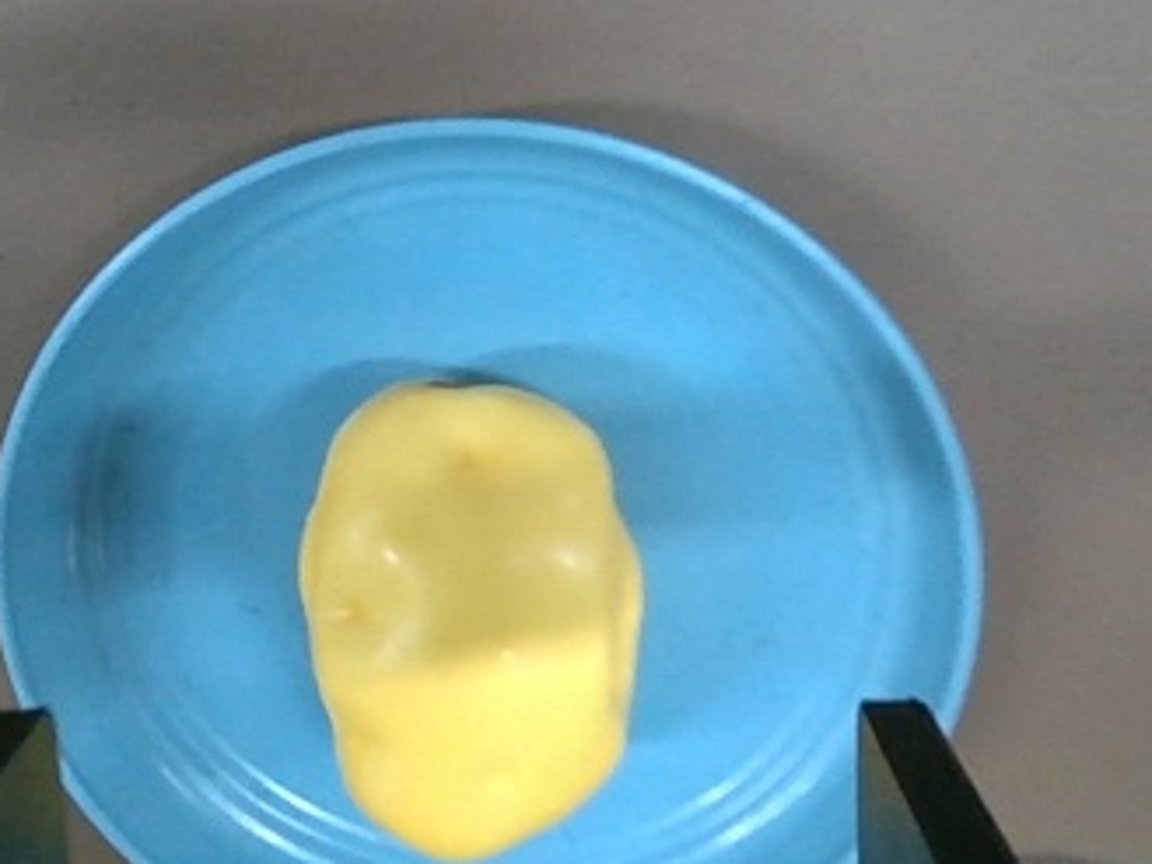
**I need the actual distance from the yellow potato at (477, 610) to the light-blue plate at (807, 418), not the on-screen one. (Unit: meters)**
0.08 meters.

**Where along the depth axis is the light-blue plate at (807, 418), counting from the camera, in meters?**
0.27 meters.

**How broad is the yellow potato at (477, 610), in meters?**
0.06 meters.

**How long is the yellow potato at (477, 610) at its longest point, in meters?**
0.09 meters.

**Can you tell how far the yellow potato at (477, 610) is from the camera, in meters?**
0.23 meters.

